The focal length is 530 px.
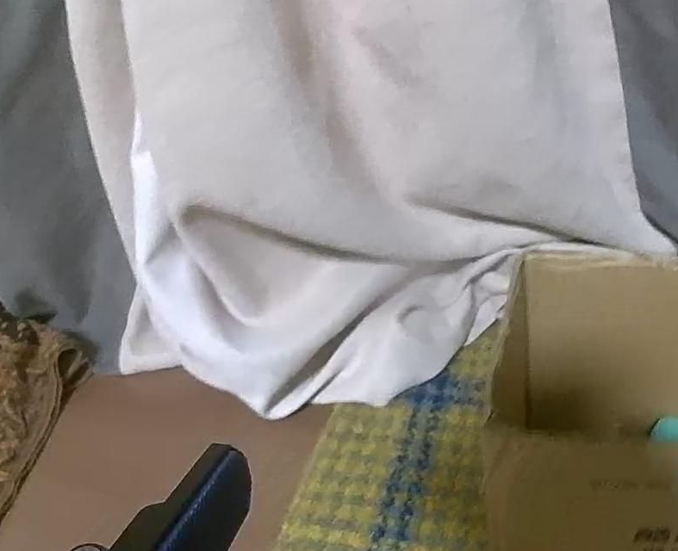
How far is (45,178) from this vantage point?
0.547 m

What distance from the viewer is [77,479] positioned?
427mm

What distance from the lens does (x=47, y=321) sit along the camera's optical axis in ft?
2.076

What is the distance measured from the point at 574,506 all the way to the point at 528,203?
265 millimetres

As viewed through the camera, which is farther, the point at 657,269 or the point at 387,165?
the point at 387,165

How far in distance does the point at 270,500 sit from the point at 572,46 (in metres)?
0.417

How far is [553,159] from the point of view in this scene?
1.182ft

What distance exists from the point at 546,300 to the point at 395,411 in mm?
171

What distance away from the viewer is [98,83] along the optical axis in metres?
0.431

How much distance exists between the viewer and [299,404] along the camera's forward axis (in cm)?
43.6

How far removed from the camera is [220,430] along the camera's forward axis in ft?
1.471

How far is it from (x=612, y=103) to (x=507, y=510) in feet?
1.114

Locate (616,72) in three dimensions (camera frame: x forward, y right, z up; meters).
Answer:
(0.368, 0.217, 0.171)

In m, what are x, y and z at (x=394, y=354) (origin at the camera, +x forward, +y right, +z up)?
(0.428, 0.044, -0.064)

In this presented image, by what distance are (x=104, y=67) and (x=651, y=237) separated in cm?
52.2

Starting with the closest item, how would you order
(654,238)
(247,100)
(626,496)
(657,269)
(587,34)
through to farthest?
1. (626,496)
2. (657,269)
3. (247,100)
4. (587,34)
5. (654,238)

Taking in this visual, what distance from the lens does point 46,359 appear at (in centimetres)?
56.5

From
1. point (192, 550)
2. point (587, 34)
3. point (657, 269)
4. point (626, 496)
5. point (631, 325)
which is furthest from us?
point (587, 34)

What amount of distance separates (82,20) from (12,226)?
28.0 centimetres

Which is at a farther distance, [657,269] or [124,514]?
[124,514]

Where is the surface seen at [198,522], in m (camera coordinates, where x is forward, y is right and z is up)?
(0.088, -0.028, -0.044)

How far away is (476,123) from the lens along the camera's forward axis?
1.167 feet

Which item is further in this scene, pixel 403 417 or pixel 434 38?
pixel 403 417
